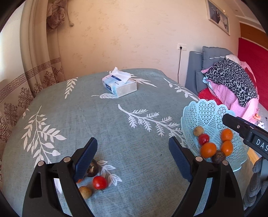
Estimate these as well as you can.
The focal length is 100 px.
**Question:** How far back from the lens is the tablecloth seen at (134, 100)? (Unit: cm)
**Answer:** 35 cm

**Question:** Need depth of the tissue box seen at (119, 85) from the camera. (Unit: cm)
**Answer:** 35 cm

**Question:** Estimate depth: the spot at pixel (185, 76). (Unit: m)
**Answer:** 1.43 m

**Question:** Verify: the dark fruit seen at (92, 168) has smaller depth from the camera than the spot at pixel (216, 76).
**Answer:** yes

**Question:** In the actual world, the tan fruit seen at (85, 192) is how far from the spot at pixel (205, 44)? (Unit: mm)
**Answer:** 2114 mm

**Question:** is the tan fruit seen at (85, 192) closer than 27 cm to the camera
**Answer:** yes

